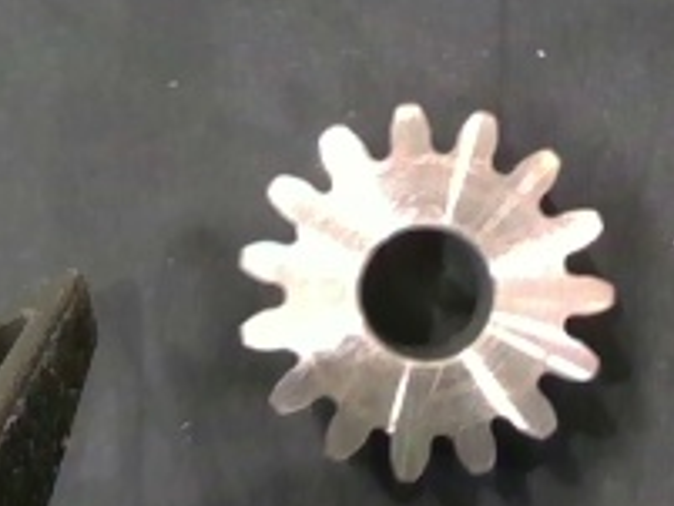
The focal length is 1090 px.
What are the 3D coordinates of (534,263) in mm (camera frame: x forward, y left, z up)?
(122, -22, -1)

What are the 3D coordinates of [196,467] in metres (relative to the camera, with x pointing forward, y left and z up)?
(0.147, 0.019, -0.029)

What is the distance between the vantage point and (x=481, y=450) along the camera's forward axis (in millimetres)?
123

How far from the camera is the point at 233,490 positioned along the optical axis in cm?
14.7

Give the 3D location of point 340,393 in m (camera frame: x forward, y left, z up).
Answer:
(0.124, -0.001, -0.016)

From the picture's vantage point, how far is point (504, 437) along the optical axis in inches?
5.73

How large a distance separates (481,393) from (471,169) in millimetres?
26

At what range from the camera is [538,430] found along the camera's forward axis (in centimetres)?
12.2

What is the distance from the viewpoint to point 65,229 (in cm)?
14.8

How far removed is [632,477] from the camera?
145 mm

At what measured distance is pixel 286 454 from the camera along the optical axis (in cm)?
14.7

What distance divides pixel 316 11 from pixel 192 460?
0.062 metres

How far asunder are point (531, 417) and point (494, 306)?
0.013m

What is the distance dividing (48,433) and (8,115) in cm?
5.0

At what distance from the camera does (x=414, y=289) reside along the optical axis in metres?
0.144

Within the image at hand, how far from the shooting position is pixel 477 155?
124 millimetres

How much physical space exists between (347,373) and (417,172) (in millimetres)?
24
